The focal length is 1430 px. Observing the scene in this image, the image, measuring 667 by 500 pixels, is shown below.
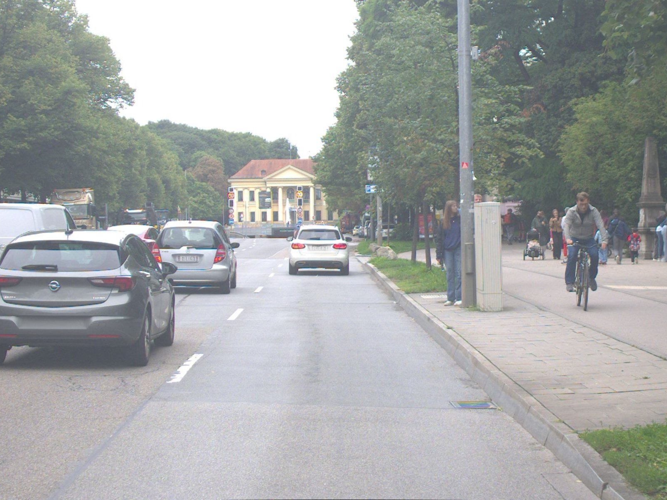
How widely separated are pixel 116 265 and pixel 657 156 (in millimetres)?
37590

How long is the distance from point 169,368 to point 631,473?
709 cm

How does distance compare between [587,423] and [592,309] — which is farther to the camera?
[592,309]

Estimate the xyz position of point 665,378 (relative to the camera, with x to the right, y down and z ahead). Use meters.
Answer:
(2.86, 1.10, 12.30)

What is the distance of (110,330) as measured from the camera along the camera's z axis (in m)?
14.0

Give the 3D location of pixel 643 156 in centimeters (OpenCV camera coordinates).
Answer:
(1092, -326, 5020)

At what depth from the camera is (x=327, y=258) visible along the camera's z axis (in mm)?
40994

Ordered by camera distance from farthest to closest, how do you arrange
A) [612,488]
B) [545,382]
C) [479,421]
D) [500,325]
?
1. [500,325]
2. [545,382]
3. [479,421]
4. [612,488]

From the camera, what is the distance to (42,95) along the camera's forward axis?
79031 mm

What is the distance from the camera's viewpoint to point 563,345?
15764 millimetres

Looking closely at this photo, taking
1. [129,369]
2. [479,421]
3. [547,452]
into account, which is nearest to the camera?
[547,452]

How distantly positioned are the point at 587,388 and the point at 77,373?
5.09 metres

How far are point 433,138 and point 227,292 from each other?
5320mm

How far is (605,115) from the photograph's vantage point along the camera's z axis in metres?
49.9

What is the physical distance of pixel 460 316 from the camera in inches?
795

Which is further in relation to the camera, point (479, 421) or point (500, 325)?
point (500, 325)

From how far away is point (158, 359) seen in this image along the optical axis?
1568 centimetres

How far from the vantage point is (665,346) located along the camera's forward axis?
48.7ft

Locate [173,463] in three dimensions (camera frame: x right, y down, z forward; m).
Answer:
(-1.01, 1.34, 9.00)

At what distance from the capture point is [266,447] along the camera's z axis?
31.7ft

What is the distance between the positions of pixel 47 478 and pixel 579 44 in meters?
57.3

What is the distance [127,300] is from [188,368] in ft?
3.40

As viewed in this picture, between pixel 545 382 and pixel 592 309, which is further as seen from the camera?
pixel 592 309
